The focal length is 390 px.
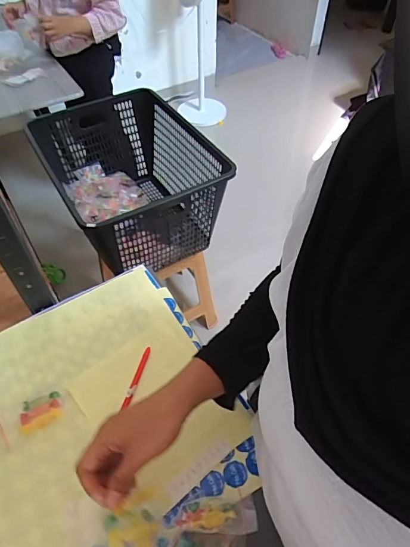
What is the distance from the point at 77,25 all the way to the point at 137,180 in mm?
476

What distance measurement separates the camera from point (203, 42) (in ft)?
7.047

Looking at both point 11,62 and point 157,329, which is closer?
point 157,329

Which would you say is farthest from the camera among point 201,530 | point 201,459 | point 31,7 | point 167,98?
point 167,98

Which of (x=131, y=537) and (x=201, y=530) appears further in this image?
(x=201, y=530)

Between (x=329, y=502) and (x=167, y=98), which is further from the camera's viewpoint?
(x=167, y=98)

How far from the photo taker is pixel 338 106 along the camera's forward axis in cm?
250.9

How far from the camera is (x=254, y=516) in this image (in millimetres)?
413

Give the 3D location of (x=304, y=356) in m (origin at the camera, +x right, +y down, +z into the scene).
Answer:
(0.065, 0.054, 0.255)

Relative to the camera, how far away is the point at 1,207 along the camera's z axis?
0.461m

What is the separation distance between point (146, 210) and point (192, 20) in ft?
5.278

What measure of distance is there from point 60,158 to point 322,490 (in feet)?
3.776

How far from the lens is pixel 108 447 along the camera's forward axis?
0.372 meters

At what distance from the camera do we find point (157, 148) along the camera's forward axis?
4.040ft

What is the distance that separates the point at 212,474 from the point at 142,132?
106.0 cm

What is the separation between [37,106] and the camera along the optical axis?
1.179 metres

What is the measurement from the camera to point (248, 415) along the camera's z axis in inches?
20.02

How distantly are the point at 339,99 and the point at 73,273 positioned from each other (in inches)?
79.46

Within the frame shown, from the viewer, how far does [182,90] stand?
233.3 cm

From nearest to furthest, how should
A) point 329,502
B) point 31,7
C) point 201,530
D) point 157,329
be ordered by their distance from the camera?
point 329,502 < point 201,530 < point 157,329 < point 31,7

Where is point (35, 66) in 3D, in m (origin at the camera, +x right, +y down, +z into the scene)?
(-0.536, -0.654, 1.240)

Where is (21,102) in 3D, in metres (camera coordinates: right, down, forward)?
(-0.544, -0.507, 1.162)

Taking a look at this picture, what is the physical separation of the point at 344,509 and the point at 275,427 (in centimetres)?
6.5
